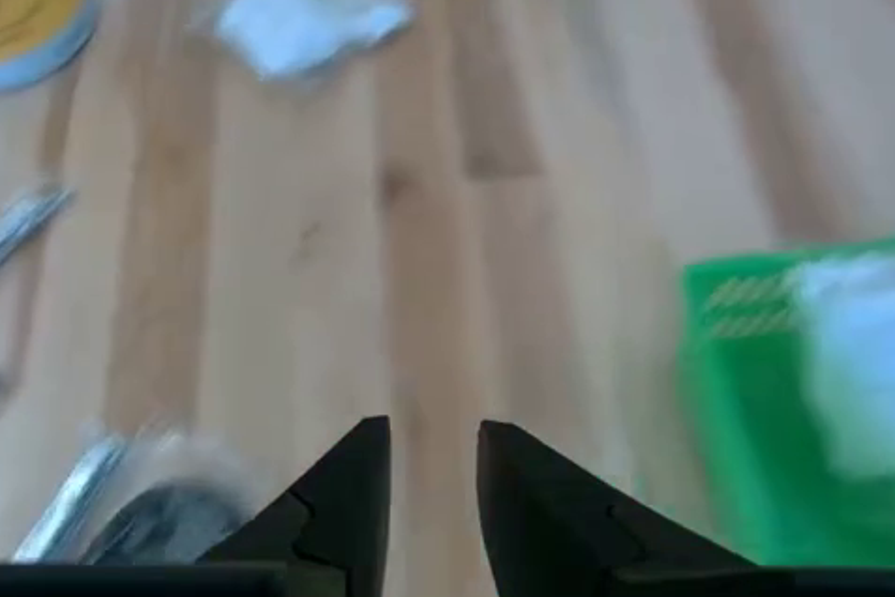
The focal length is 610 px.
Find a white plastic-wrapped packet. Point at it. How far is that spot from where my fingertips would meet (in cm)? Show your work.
Where the fingertips would meet: pixel (436, 439), depth ≈ 10.9 cm
White plastic-wrapped packet: pixel (289, 32), depth ≈ 33.7 cm
Ahead = object depth − fingertip depth = 33.7 − 10.9 = 22.8 cm
Right of the fingertips ≈ -5.9 cm
Down from the fingertips ≈ -18.6 cm
Straight-line distance = √(ahead² + right² + down²) = √(22.8² + (-5.9)² + (-18.6)²) = 30.0 cm
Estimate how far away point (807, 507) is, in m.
0.22
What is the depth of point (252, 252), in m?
0.30
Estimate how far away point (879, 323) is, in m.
0.18
